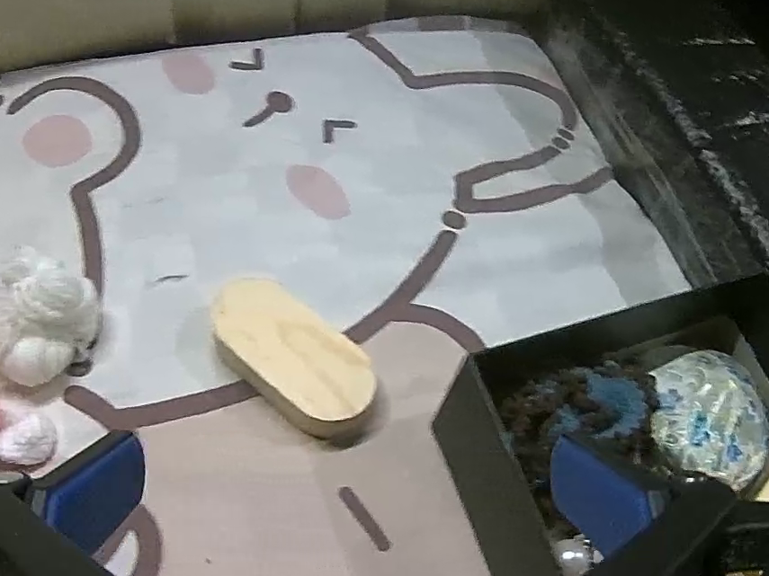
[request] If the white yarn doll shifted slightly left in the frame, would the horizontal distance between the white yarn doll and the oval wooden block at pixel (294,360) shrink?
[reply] no
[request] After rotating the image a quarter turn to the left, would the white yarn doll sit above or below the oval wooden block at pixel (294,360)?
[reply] below
